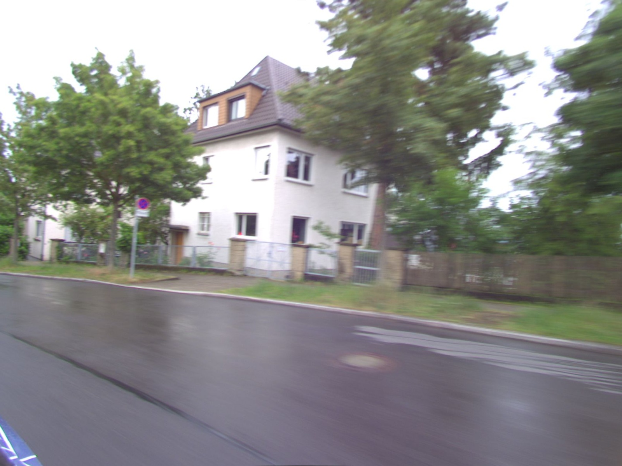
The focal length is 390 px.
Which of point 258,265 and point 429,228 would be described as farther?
point 258,265

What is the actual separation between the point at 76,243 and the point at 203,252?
8.13 metres

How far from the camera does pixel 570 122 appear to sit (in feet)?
22.1

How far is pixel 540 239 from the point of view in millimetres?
11695

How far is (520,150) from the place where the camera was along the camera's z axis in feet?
36.5

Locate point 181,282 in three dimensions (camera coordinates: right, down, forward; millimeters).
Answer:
(-4877, 1803, 14484)

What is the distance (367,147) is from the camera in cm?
846

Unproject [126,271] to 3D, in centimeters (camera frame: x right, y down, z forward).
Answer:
(-765, 154, 1594)

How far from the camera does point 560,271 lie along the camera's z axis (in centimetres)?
957

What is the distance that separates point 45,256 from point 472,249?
25554mm

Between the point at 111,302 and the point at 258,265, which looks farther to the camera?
the point at 258,265

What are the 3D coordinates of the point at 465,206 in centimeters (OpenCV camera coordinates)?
(454, -76, 1150)

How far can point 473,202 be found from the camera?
1125 centimetres

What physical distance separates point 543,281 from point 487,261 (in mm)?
1920

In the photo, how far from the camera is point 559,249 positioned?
36.6 ft

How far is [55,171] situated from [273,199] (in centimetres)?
831

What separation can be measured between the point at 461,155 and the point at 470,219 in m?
5.96

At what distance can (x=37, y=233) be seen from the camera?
2675 cm

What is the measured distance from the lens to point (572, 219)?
35.3 ft

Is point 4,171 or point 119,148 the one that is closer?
point 119,148

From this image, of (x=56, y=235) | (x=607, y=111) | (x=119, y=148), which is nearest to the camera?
(x=607, y=111)

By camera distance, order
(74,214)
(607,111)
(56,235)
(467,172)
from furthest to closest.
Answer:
(56,235)
(74,214)
(467,172)
(607,111)

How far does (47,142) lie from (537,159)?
15.4 metres
